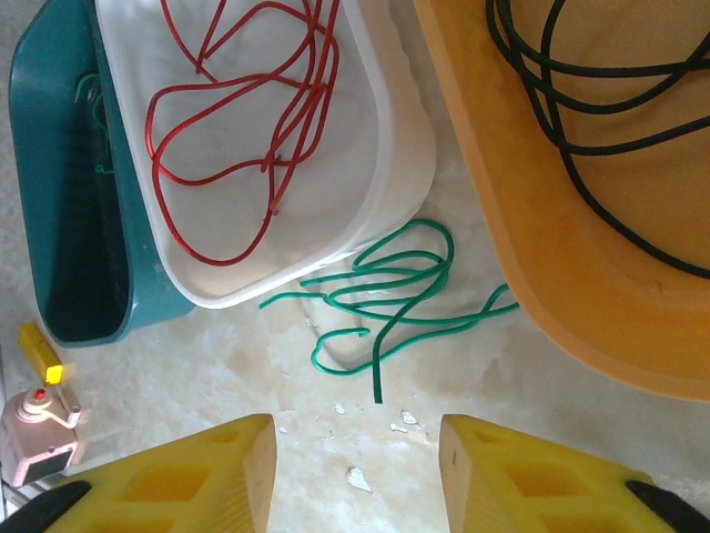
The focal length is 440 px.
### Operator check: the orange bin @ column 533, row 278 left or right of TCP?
Right.

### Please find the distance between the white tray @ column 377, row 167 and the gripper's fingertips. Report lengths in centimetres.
Roughly 9.7 cm.

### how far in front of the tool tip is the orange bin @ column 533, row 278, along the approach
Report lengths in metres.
Roughly 0.049 m.

